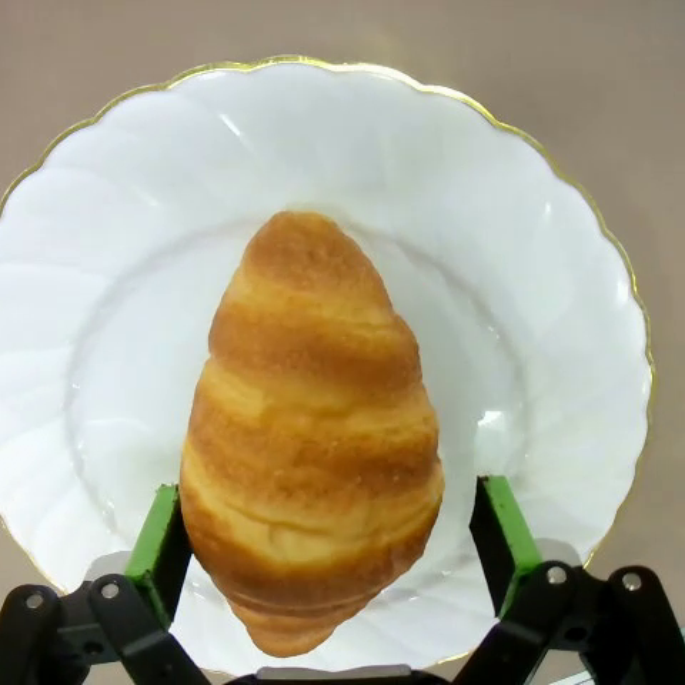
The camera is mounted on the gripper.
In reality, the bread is 5.8 centimetres wide.
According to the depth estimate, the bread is 10.7 centimetres from the camera.
